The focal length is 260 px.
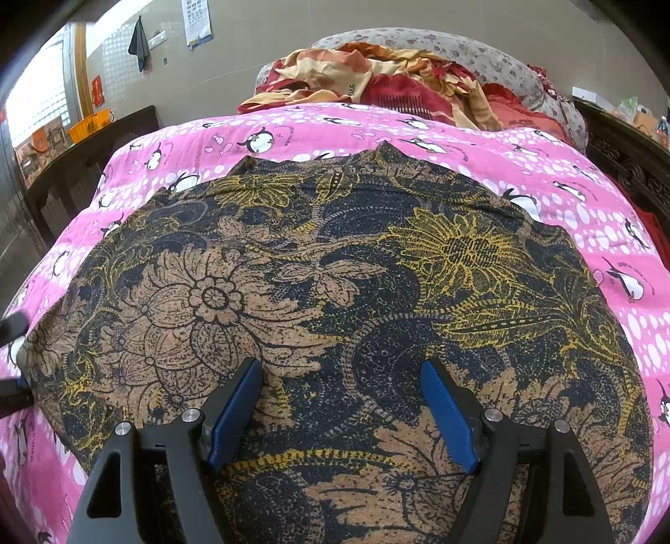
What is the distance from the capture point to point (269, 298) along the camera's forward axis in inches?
5.35

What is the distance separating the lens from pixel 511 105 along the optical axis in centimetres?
52.9

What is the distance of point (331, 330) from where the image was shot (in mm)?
123

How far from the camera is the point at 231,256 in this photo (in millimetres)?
152

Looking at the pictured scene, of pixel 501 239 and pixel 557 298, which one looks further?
pixel 501 239

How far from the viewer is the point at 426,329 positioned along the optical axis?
121 mm

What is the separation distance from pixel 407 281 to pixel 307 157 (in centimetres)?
17.2

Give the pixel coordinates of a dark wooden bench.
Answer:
(83,166)

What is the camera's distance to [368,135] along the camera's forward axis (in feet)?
0.793

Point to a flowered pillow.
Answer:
[480, 59]

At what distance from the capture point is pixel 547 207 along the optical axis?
0.611ft

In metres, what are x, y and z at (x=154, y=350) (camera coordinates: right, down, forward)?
(-0.101, 0.031, 0.113)

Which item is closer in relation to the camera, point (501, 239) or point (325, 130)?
point (501, 239)

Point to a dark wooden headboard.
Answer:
(627, 154)

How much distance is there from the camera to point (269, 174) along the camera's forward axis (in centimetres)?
21.4

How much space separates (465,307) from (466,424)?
2.95 inches

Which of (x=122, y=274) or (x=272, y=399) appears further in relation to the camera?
(x=122, y=274)

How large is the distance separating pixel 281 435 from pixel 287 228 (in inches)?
5.13

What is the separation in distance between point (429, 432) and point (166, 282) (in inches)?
6.71

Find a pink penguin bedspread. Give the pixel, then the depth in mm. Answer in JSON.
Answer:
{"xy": [459, 137], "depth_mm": 294}

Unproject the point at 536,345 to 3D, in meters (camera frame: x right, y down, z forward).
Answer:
(0.106, 0.028, 0.105)
